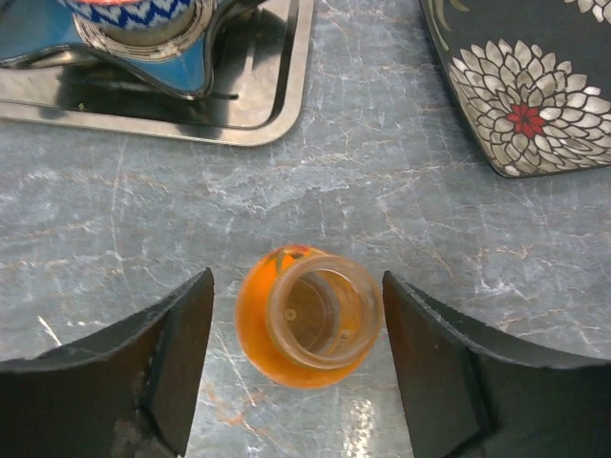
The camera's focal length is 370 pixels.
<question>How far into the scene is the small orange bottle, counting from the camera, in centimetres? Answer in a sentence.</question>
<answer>The picture puts the small orange bottle at a depth of 14.1 cm.</answer>
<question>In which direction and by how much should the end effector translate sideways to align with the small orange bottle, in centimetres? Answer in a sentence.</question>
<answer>The side offset from the fingertips to the small orange bottle works out to 0.5 cm right.</answer>
